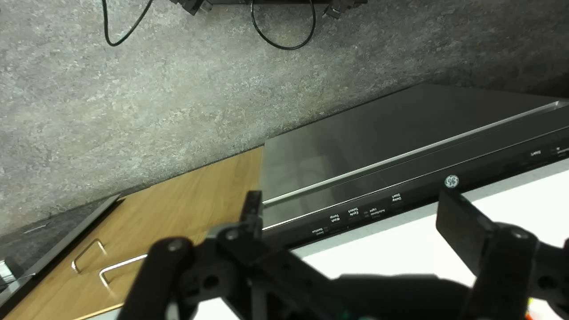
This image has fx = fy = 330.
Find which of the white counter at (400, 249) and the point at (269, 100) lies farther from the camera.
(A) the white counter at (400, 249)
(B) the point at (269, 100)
(B)

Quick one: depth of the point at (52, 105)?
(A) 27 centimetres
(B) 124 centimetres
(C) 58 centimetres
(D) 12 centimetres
(B)

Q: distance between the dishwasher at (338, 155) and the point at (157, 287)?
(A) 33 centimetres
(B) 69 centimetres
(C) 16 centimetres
(B)

